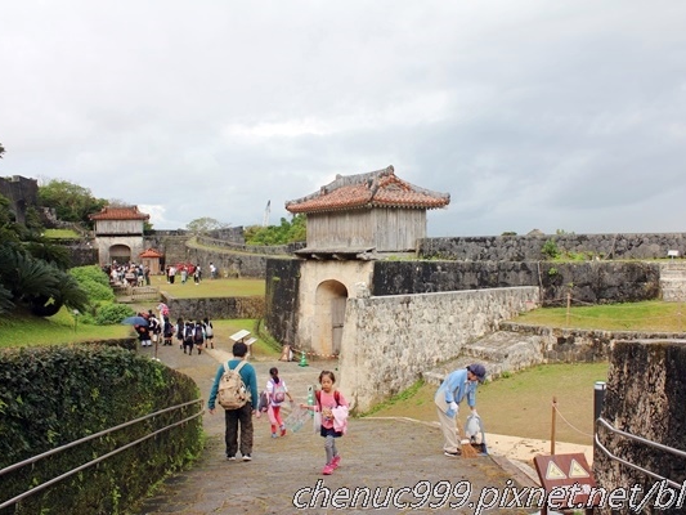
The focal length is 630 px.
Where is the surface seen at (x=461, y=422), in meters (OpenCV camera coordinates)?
(2.14, 2.99, 11.32)

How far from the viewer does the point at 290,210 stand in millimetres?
26115

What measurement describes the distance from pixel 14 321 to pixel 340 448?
10.4 meters

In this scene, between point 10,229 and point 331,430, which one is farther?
point 10,229

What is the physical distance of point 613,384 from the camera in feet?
17.3

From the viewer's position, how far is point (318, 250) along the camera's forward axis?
71.0 ft

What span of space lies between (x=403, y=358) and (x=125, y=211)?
43139 mm

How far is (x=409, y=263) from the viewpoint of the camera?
19.4 m

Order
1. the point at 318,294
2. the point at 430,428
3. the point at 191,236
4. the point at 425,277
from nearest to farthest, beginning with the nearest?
the point at 430,428 < the point at 425,277 < the point at 318,294 < the point at 191,236

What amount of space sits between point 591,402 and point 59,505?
984 centimetres

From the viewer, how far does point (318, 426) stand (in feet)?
23.6

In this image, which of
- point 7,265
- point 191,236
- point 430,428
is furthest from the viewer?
point 191,236

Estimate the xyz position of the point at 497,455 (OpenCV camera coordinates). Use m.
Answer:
(2.09, 2.67, 8.45)

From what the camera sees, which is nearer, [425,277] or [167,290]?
[425,277]

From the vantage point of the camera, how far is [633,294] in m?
16.7

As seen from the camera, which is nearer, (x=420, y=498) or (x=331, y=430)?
(x=420, y=498)

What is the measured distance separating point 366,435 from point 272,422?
1.95 metres

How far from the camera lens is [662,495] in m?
4.15

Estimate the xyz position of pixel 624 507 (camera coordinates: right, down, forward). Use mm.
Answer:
(2090, 1857, 4633)

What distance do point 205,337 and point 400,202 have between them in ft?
29.2

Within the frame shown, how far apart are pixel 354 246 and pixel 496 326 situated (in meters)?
7.38

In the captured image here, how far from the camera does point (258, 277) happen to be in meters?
41.9

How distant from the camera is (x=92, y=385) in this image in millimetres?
5117
